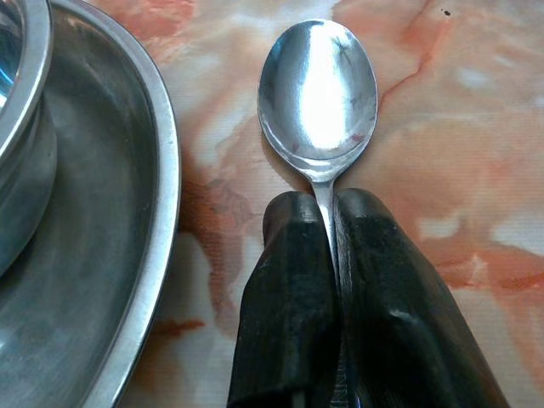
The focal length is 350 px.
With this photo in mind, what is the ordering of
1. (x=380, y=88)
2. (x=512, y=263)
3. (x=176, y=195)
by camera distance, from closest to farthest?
(x=176, y=195) → (x=512, y=263) → (x=380, y=88)

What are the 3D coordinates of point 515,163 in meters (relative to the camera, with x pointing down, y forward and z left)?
(-0.013, 0.113, -0.081)

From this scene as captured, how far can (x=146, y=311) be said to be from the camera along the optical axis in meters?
0.06

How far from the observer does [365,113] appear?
0.368ft

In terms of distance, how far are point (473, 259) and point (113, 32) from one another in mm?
125

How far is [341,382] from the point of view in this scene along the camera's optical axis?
0.237 feet

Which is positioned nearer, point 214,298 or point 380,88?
point 214,298

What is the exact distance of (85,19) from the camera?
111mm

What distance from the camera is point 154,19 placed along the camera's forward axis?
15.6 centimetres

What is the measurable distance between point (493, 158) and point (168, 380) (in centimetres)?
12.0

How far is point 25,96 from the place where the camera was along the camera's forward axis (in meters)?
0.07

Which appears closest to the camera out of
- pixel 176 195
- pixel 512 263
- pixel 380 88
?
pixel 176 195

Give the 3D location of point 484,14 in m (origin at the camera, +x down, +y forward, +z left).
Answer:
(-0.082, 0.148, -0.093)

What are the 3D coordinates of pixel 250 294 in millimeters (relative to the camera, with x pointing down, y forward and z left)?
(17, 64, 4)

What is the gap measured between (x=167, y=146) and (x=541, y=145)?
122 millimetres

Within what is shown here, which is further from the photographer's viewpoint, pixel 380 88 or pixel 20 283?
pixel 380 88

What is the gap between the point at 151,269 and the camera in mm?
68

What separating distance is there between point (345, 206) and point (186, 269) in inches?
1.85

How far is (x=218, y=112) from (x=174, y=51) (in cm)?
4.3

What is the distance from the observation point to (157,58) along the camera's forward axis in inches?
5.62

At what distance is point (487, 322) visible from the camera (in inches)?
3.50

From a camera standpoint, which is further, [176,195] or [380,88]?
[380,88]

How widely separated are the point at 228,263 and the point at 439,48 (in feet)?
0.41
